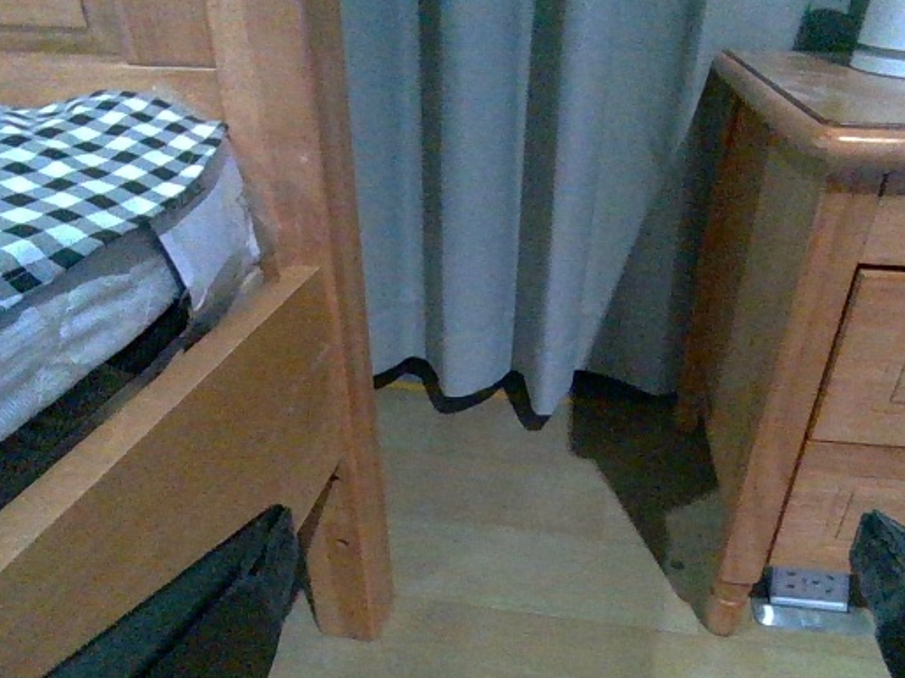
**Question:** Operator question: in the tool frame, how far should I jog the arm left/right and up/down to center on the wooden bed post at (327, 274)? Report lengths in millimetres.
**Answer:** left 131 mm and down 100 mm

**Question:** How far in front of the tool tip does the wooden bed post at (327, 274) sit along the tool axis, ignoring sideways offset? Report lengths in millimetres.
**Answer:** 372 mm

